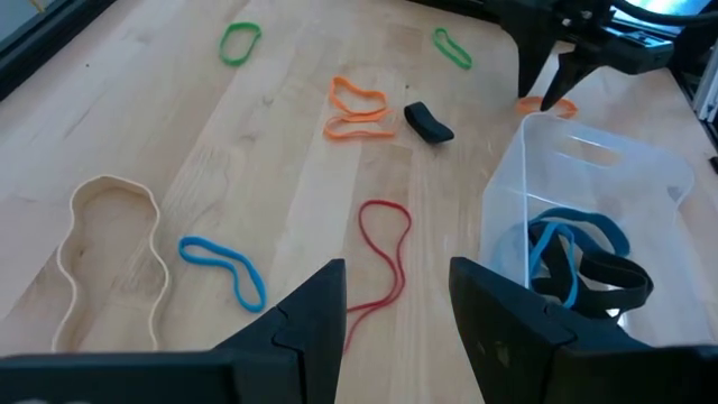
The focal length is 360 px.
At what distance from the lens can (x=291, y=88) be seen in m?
0.369

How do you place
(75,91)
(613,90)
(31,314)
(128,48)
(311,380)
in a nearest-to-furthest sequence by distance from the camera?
(311,380) → (31,314) → (75,91) → (128,48) → (613,90)

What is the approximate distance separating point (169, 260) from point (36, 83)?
0.220m

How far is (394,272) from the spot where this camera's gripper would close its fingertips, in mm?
171

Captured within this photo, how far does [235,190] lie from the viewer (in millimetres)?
292

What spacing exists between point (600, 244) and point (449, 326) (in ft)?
0.560

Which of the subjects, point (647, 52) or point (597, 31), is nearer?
point (647, 52)

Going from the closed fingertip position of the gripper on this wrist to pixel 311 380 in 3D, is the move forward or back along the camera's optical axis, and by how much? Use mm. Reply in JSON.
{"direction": "back", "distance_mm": 45}

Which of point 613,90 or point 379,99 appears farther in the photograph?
point 613,90

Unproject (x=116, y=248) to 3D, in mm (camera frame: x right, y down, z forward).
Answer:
(-170, 30, 250)

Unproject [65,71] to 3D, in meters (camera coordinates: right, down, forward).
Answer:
(-0.272, -0.124, 0.330)

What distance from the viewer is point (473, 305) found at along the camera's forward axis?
8.6 cm

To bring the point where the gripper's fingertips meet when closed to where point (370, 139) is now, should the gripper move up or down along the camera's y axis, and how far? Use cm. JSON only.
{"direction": "up", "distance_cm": 8.2}

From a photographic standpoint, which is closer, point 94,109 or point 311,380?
point 311,380

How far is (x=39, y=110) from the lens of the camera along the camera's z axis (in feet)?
0.988

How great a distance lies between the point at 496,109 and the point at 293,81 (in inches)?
8.89

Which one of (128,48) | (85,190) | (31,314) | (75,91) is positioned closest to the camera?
(31,314)

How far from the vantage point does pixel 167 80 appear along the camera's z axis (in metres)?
0.346

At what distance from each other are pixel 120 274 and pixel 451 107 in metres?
0.339

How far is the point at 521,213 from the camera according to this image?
0.242 m

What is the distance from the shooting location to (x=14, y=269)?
0.231m

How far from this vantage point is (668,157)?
0.956 ft

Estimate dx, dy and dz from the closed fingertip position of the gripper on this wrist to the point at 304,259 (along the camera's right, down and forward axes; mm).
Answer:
(-53, 21, 160)

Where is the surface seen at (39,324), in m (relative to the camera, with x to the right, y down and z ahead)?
(-0.194, 0.072, 0.217)

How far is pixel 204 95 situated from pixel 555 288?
34.6cm

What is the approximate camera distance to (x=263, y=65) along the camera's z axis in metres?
0.380
